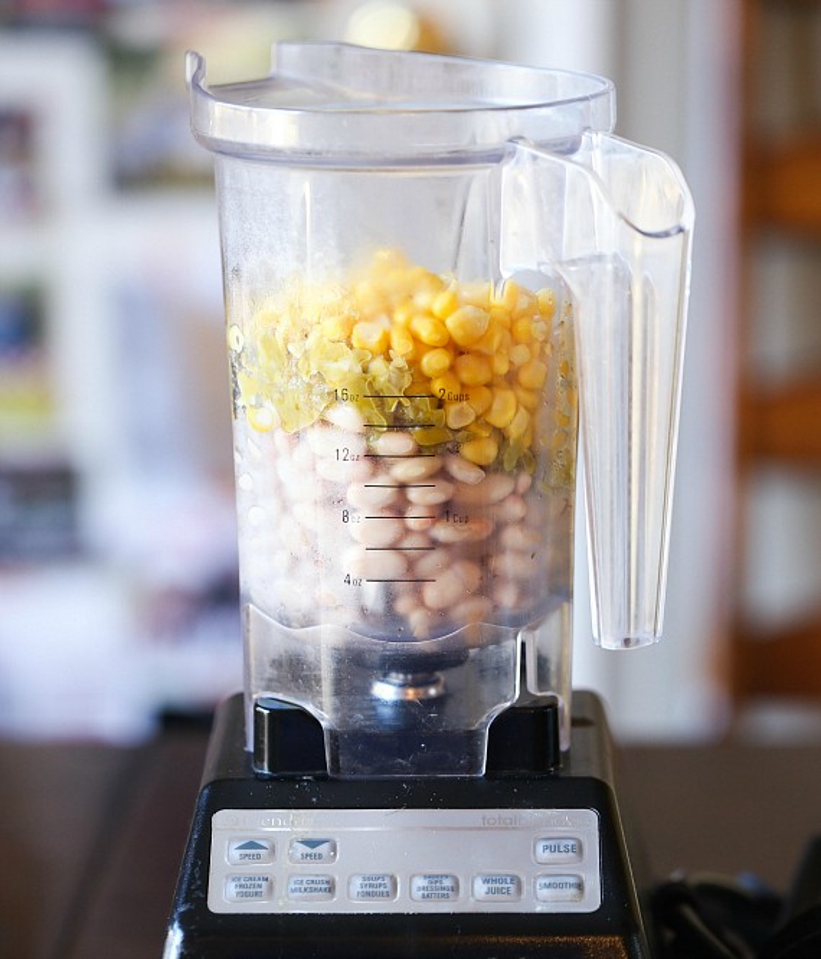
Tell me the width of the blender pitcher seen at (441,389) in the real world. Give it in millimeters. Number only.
134
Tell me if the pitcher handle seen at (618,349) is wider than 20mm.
Yes.
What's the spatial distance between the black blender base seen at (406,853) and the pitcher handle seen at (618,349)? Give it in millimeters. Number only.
162
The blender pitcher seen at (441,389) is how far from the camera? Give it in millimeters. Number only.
643
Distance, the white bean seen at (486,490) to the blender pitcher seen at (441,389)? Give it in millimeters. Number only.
35
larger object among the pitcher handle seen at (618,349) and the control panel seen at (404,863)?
pitcher handle
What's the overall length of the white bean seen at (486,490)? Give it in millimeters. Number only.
19
